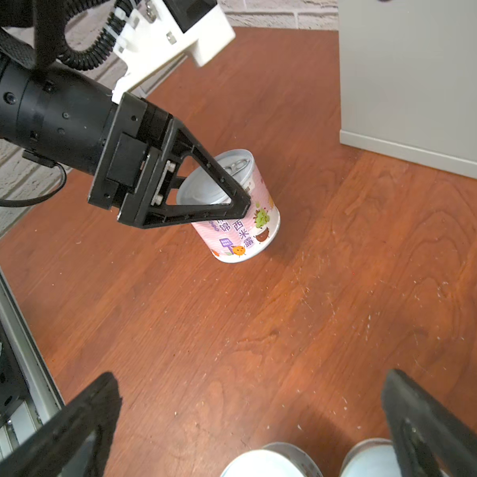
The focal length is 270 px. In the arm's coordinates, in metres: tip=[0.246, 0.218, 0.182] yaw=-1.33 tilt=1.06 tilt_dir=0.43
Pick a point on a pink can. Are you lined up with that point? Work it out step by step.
Pink can: at (235, 239)
Where the gripper would land if lowered straight down: (309, 401)
Error right in the image ~ -0.036 m
Error up in the image ~ 0.107 m
Image right, in the arm's axes = (cos(yaw), sin(yaw)) = (cos(-1.33), sin(-1.33)) = (0.238, -0.971)
Image up, in the arm's axes = (-sin(yaw), cos(yaw)) = (0.971, 0.238)
Move = error right * image right + error up * image up = -0.036 * (0.238, -0.971) + 0.107 * (0.971, 0.238) = (0.095, 0.060) m
New position = tip + move = (0.246, 0.218) + (0.095, 0.060) = (0.341, 0.278) m
Length of the move = sqrt(0.095**2 + 0.060**2) = 0.112 m
Lined up (within 0.02 m)? 0.112 >= 0.02, so no
